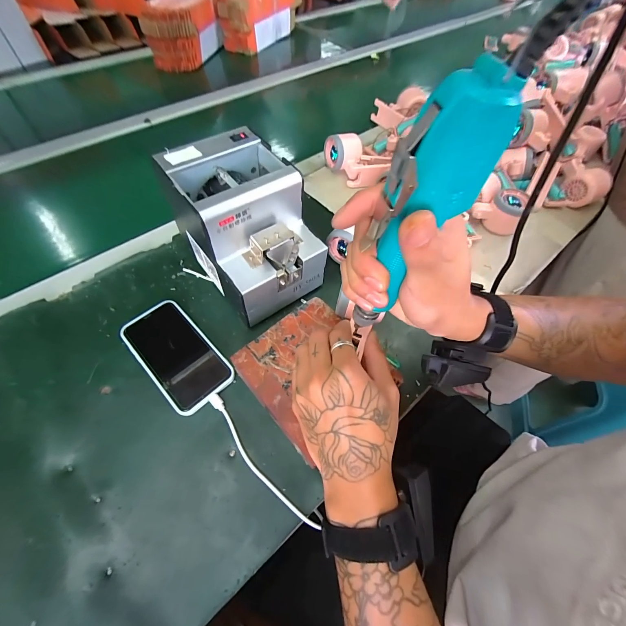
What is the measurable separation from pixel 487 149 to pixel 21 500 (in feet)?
1.503

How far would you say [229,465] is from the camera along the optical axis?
1.007 ft

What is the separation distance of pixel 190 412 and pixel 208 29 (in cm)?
98.5

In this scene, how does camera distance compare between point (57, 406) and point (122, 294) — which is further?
point (122, 294)

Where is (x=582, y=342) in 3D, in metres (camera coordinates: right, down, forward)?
(0.247, 0.027, 0.276)

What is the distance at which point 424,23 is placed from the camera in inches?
54.09

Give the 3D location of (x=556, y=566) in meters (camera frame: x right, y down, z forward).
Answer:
(0.170, 0.176, 0.209)

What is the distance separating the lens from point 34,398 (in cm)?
32.3

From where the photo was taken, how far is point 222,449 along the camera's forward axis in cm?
31.5

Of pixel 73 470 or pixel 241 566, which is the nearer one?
pixel 241 566

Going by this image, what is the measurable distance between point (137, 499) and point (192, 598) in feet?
0.320

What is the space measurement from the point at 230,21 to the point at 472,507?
1.138 metres

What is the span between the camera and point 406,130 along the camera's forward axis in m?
0.595

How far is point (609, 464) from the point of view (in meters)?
0.236

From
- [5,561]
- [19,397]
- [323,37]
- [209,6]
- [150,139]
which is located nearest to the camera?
[5,561]

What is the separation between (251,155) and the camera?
0.367m

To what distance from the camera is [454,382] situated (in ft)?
0.933

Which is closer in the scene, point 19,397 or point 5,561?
point 5,561

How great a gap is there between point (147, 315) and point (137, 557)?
24.9 cm

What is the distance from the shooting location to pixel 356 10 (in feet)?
3.717

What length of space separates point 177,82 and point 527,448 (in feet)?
3.427

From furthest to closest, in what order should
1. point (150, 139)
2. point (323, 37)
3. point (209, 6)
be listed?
point (323, 37) → point (209, 6) → point (150, 139)

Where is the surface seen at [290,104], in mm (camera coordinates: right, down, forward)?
(-83, -774, 1118)
